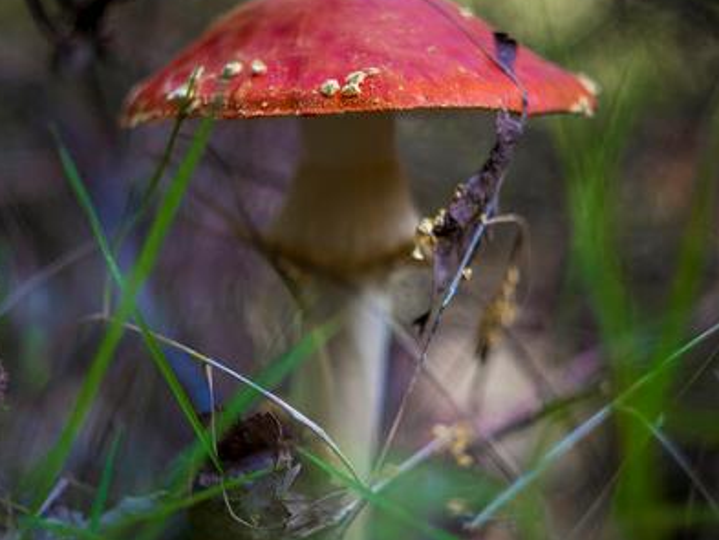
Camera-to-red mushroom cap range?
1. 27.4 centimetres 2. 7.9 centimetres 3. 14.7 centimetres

1. 27.4 centimetres

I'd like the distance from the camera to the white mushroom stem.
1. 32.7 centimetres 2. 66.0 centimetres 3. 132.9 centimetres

1. 32.7 centimetres

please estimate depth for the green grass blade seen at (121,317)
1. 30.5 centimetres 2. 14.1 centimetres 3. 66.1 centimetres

1. 30.5 centimetres

